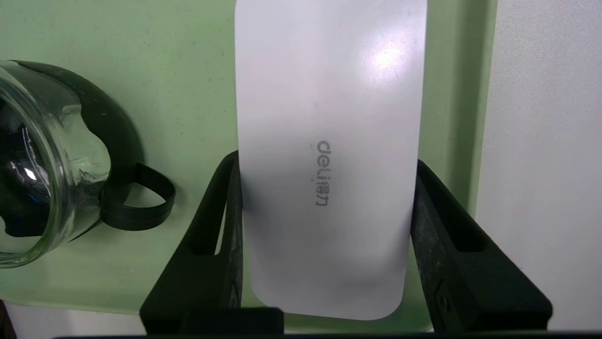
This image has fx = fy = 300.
### Compared with the spot at x=165, y=150, is the flat white rounded box at x=329, y=117 closer to the camera?
A. Yes
B. No
A. Yes

### How far away from the viewer does the spot at x=418, y=25 sit?
A. 120 mm
B. 85 mm
C. 60 mm
B. 85 mm

### Guess how far the spot at x=216, y=209 is from the lens.
A. 48 mm
B. 89 mm
C. 26 mm
D. 14 mm
B. 89 mm

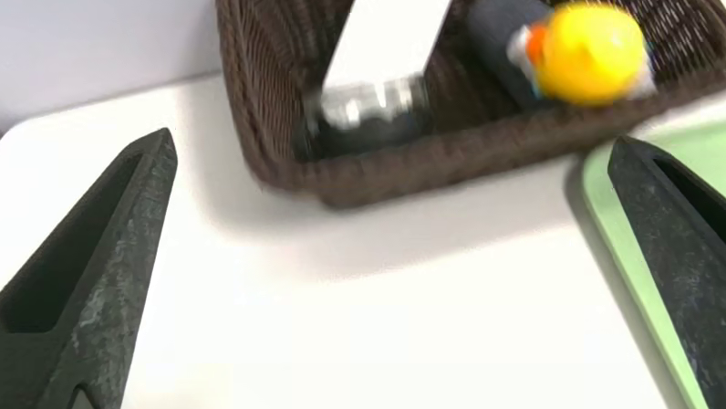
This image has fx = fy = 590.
### Compared with the rolled grey cloth at x=497, y=33, is the spot at x=593, y=119 closer to the camera?
A. Yes
B. No
A. Yes

### How far away from the viewer does the spot at x=333, y=366 sit?
A. 813 mm
B. 545 mm
C. 365 mm
C. 365 mm

### Guess how far the spot at x=155, y=58 is from the lens.
A. 217 mm
B. 472 mm
B. 472 mm

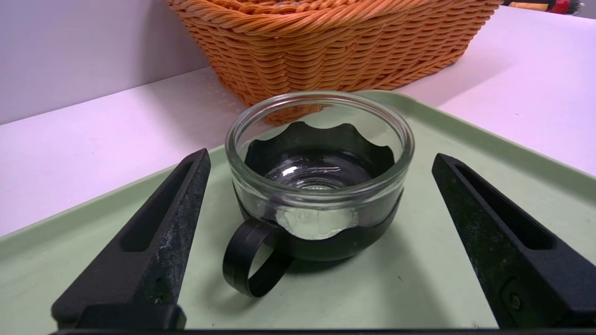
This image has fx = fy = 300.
### Compared with the spot at x=117, y=101, is the cup at x=319, y=177 closer to the camera?
A. No
B. Yes
B. Yes

### How far away from the viewer does the spot at x=355, y=290 sit?
A. 60 mm
B. 252 mm
C. 123 mm
C. 123 mm

### Guess how far the spot at x=383, y=217 is from the lens.
A. 121 mm
B. 224 mm
A. 121 mm

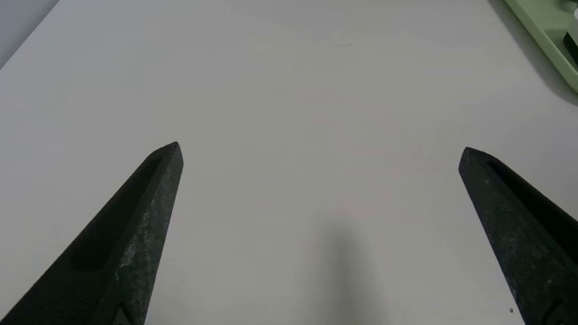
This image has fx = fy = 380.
### Compared with the spot at x=233, y=87, is the spot at x=125, y=31 closer to the camera?
A. Yes
B. No
B. No

### How far away from the viewer does the tray at x=537, y=32 sit?
A. 290 mm
B. 575 mm
A. 290 mm

### Guess how far the spot at x=60, y=233 is from the lens.
A. 349 mm
B. 202 mm
B. 202 mm

